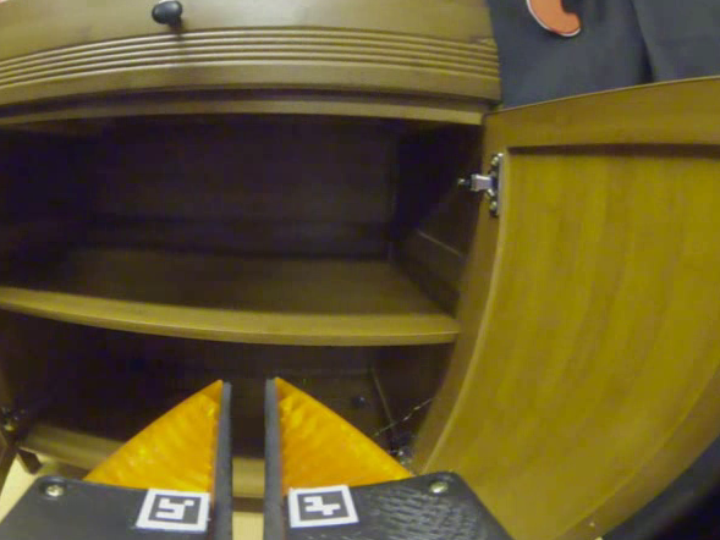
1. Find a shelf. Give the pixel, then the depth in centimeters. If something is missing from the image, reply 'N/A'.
(218,310), 34.6 cm
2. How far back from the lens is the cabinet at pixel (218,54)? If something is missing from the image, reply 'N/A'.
Roughly 23.0 cm
